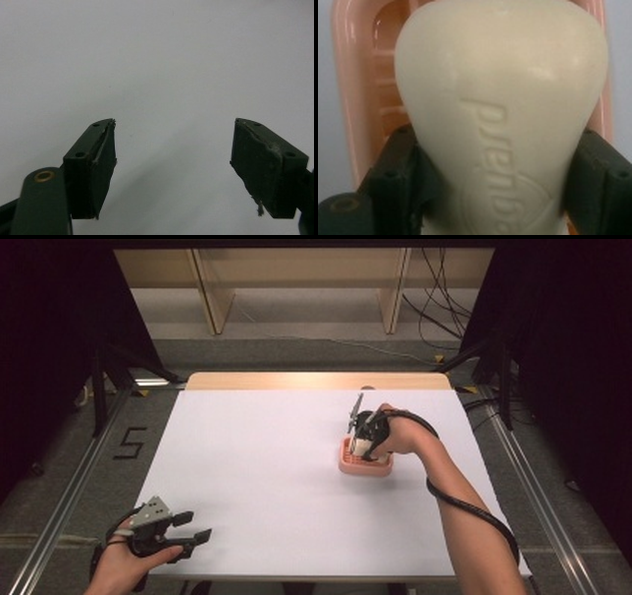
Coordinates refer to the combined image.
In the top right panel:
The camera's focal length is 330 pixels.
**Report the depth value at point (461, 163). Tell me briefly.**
In this image, the depth of point (461, 163) is roughly 77mm.

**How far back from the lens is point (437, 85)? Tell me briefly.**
The depth of point (437, 85) is 72mm.

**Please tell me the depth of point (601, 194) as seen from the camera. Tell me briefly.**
The range from the camera to point (601, 194) is 74mm.

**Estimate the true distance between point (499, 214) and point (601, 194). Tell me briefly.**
Straight-line distance, point (499, 214) to point (601, 194): 23mm.

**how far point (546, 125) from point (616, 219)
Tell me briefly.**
The Euclidean distance from point (546, 125) to point (616, 219) measures 25mm.

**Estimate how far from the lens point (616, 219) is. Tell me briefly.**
Point (616, 219) appears at a camera distance of 72mm.

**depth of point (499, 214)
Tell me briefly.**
Point (499, 214) lies at roughly 79mm from the camera.

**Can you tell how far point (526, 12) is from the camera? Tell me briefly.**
The z-distance from the camera to point (526, 12) is 75mm.

